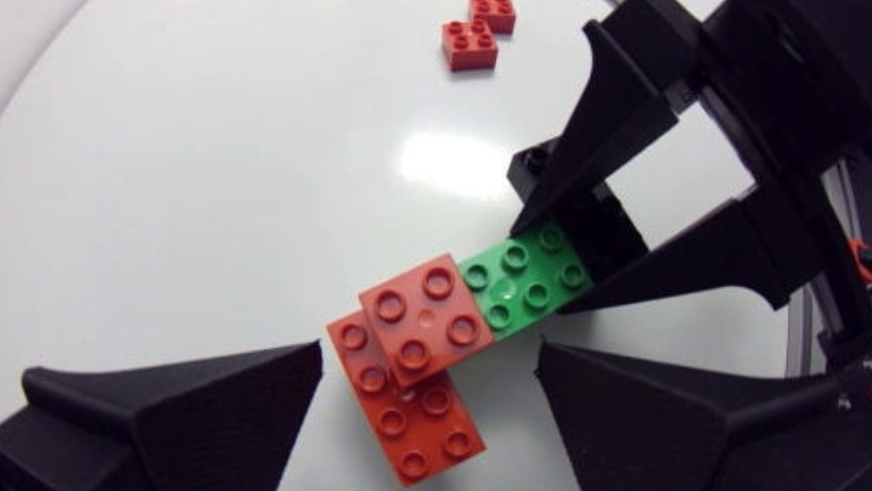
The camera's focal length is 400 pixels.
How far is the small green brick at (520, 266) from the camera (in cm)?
14.6
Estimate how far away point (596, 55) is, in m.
0.10
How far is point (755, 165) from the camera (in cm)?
8.3
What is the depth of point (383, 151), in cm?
22.5
